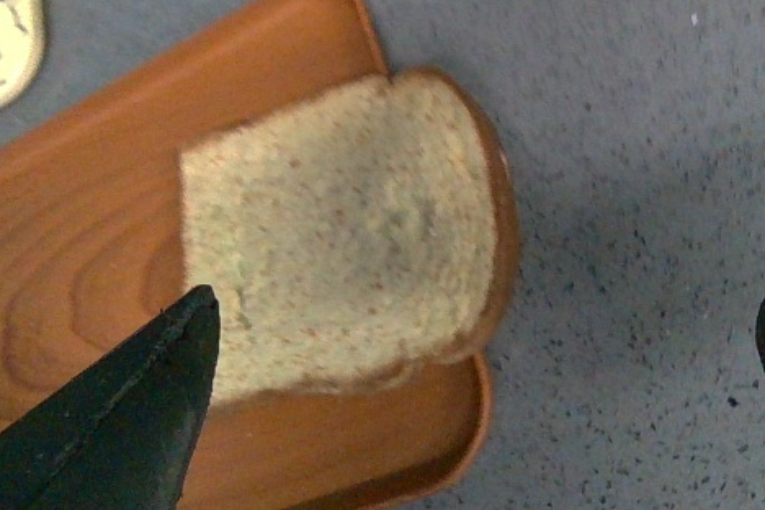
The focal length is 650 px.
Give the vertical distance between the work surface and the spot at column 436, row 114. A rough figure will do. around 3 centimetres
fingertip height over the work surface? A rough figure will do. around 13 centimetres
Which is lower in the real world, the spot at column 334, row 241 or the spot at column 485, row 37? the spot at column 485, row 37
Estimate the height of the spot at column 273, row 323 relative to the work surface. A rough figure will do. around 2 centimetres
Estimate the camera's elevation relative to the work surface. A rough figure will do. around 23 centimetres
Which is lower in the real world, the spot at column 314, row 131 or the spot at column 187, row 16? the spot at column 187, row 16
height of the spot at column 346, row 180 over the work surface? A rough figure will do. around 3 centimetres
